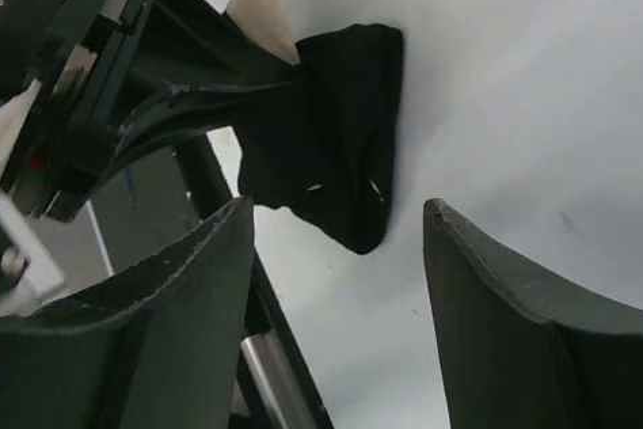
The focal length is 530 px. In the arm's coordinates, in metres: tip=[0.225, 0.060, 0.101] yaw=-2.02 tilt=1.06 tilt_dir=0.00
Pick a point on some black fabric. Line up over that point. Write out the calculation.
Black fabric: pixel (318, 136)
Going straight down, the gripper lands at: (473, 192)
Offset right in the image ≈ -0.066 m
Offset up in the image ≈ 0.025 m
Image right, in the arm's axes = (cos(yaw), sin(yaw)) = (cos(-2.02), sin(-2.02)) = (-0.434, -0.901)
Image up, in the arm's axes = (-sin(yaw), cos(yaw)) = (0.901, -0.434)
Move = offset right × image right + offset up × image up = -0.066 × (-0.434, -0.901) + 0.025 × (0.901, -0.434) = (0.051, 0.049) m
Target = tip + move = (0.225, 0.060) + (0.051, 0.049) = (0.276, 0.109) m
Distance to move = √(0.051² + 0.049²) = 0.071 m
Lined up before the move (within 0.02 m)? 0.071 ≥ 0.02, so no
